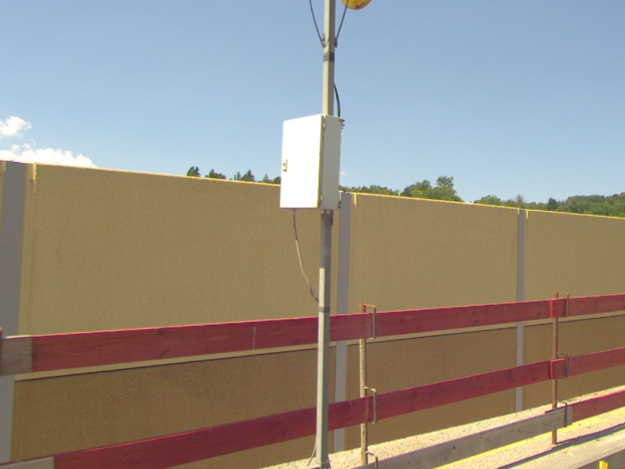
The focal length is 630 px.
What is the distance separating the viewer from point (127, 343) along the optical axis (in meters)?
8.33

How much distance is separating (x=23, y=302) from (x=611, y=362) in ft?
45.0

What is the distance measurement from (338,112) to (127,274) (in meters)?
6.01

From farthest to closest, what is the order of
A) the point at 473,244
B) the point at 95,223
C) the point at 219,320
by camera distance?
the point at 473,244 → the point at 219,320 → the point at 95,223

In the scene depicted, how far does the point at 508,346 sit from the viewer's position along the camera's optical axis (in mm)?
13055

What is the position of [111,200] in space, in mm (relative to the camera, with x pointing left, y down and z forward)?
(2552, -411, 8286)

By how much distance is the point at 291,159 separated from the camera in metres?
3.01

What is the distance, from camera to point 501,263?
513 inches

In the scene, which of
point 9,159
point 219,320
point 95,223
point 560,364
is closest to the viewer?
point 9,159

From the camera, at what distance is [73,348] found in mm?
7919

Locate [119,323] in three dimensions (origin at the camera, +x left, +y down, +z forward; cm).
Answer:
(245, 109, 827)

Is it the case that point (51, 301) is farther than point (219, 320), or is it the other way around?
point (219, 320)

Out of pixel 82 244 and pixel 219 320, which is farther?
pixel 219 320

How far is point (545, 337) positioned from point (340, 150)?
12.4m

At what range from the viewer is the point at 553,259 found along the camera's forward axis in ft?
46.5

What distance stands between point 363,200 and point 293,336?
2.58 meters

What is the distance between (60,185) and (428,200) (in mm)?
6489

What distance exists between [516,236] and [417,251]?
307 cm

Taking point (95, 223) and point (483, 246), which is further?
point (483, 246)

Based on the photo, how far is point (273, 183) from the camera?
9770 mm

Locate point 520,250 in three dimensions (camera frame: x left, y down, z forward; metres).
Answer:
(-4.52, 0.33, 13.47)

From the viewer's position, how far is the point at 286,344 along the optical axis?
9760mm

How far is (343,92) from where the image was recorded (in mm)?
2978
